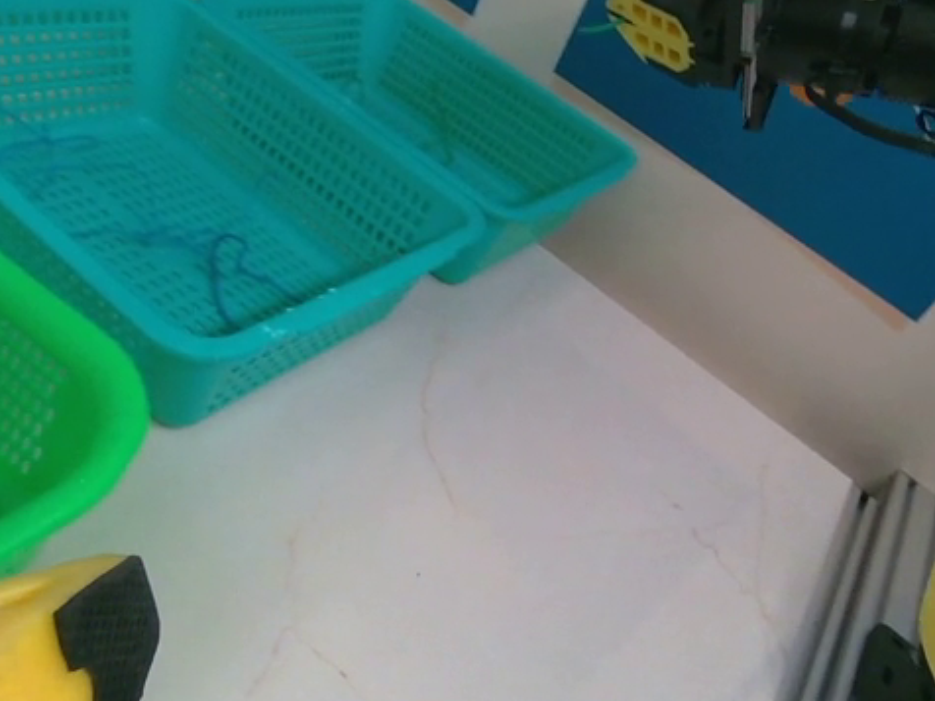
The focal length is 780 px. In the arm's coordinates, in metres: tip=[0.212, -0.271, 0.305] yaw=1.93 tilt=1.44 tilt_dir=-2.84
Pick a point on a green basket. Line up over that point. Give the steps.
Green basket: at (18, 403)
Where the gripper would land: below the image
Error right in the image ~ -0.157 m
Error up in the image ~ 0.207 m
Image right, in the arm's axes = (cos(yaw), sin(yaw)) = (cos(1.93), sin(1.93)) = (-0.352, 0.936)
Image up, in the arm's axes = (-sin(yaw), cos(yaw)) = (-0.936, -0.352)
Move = error right * image right + error up * image up = -0.157 * (-0.352, 0.936) + 0.207 * (-0.936, -0.352) = (-0.138, -0.220) m
Target = tip + move = (0.212, -0.271) + (-0.138, -0.220) = (0.074, -0.491) m
Distance to move = sqrt((-0.138)**2 + (-0.220)**2) = 0.260 m
Lined up before the move (within 0.02 m)? 0.260 >= 0.02, so no
